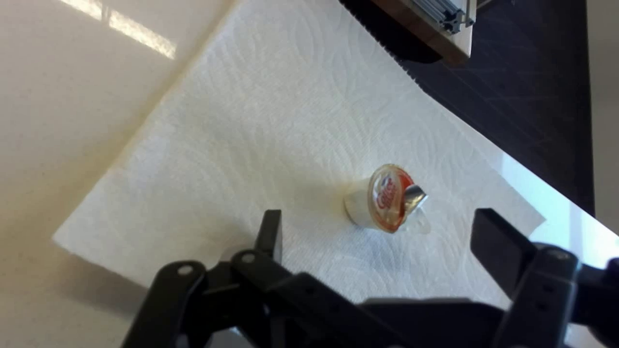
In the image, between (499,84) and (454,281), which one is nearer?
(454,281)

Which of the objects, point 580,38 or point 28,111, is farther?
point 580,38

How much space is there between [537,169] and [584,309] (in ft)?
8.512

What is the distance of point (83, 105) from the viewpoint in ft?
0.443

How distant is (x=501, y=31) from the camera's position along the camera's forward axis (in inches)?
90.78

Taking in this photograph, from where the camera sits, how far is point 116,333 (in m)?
0.127

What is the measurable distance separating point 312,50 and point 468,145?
138mm

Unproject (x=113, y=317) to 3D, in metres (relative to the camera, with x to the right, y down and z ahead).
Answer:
(-0.071, 0.051, 0.128)

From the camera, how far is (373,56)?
217 millimetres

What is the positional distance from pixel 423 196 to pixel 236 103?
0.105 metres

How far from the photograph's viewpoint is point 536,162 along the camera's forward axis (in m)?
2.319

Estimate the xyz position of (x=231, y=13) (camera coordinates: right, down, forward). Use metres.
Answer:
(-0.040, -0.081, 0.176)

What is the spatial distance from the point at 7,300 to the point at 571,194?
3.130 meters

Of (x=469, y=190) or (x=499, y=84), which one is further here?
(x=499, y=84)

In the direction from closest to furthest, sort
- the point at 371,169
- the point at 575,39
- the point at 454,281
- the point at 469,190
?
1. the point at 371,169
2. the point at 454,281
3. the point at 469,190
4. the point at 575,39

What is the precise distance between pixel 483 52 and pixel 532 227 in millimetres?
2178

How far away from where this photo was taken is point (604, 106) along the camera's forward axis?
9.476ft

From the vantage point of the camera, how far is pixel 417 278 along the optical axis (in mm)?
219

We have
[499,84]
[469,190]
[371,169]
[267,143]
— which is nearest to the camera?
[267,143]

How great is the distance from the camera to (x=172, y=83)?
0.511 feet

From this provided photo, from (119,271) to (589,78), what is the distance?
3904 millimetres

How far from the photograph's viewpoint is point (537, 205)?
326mm

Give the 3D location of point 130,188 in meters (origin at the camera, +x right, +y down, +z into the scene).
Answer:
(-0.069, 0.005, 0.136)
